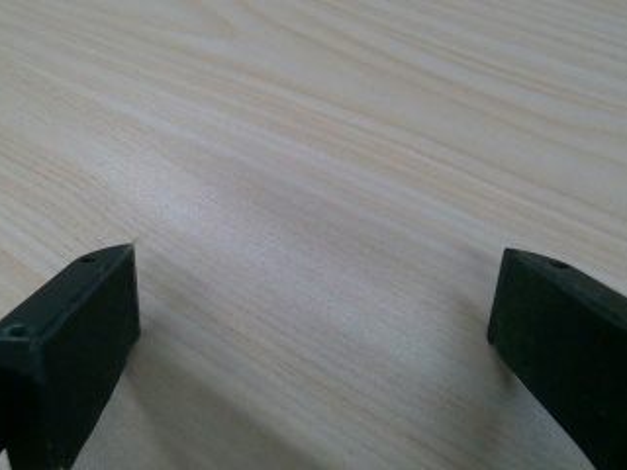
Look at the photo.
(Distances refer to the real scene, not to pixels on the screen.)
The distance separating the spot at x=379, y=400 and the spot at x=65, y=65 is roughly 14 cm.
Along the camera's viewing axis, the spot at x=494, y=173 is 13 cm out.
The distance separating the spot at x=494, y=173 and the spot at x=144, y=331 is roughly 11 cm.
Measured point to point, the spot at x=192, y=147 and the spot at x=265, y=349 are 6 cm apart.
